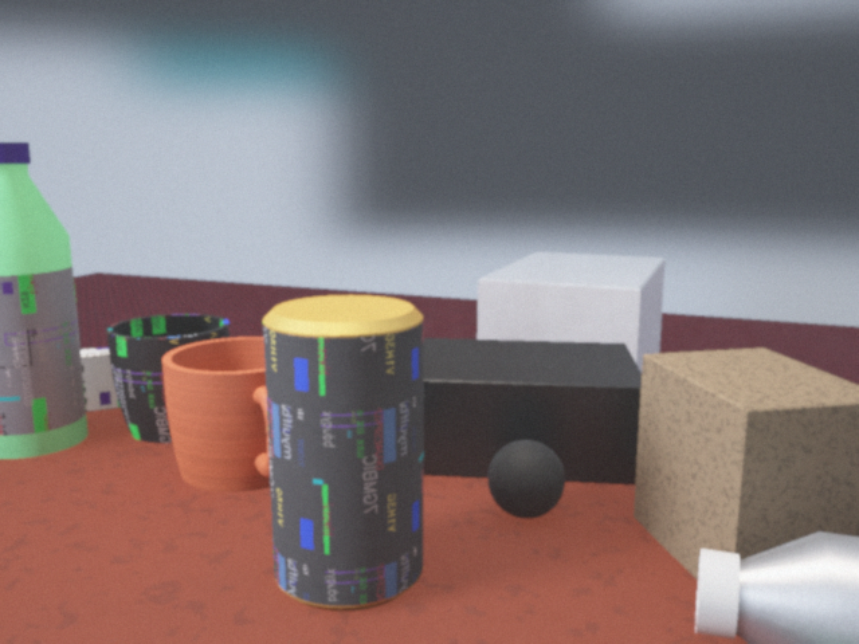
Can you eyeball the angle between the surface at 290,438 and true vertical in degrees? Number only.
0
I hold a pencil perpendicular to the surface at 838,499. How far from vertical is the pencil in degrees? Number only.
90
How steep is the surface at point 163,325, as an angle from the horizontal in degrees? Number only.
89
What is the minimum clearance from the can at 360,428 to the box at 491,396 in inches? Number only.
3.2
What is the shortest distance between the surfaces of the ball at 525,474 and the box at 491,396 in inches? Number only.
1.0
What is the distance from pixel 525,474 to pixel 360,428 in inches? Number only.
4.6
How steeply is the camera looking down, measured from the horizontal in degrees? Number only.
12
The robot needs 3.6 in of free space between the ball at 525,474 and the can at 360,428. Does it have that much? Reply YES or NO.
NO
